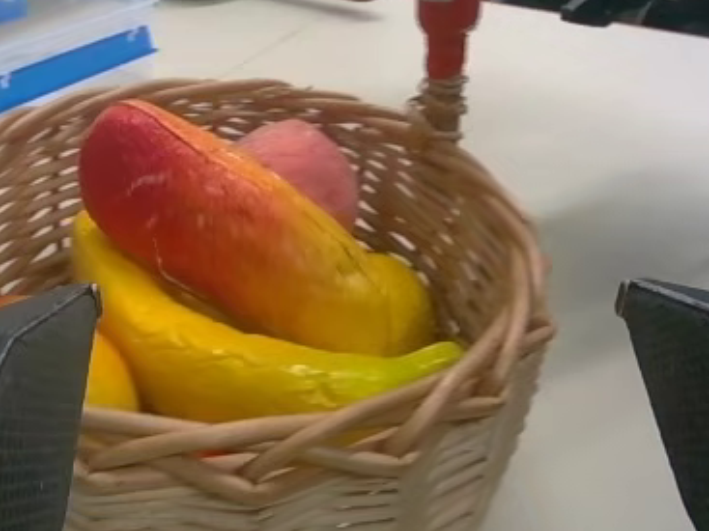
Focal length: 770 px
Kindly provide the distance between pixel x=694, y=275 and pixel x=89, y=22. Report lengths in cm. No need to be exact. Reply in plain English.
The distance of pixel x=694, y=275 from pixel x=89, y=22 is about 42 cm.
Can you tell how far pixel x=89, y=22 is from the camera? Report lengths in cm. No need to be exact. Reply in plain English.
Along the camera's viewing axis, pixel x=89, y=22 is 53 cm out.
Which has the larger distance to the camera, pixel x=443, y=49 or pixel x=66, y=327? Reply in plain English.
Of pixel x=443, y=49 and pixel x=66, y=327, the more remote from the camera is pixel x=443, y=49.
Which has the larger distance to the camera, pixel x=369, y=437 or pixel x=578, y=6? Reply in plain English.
Between pixel x=369, y=437 and pixel x=578, y=6, the more distant from the lens is pixel x=578, y=6.
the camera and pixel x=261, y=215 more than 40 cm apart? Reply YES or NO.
NO
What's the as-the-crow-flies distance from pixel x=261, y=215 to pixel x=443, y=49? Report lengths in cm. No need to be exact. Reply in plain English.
Pixel x=261, y=215 and pixel x=443, y=49 are 8 cm apart.
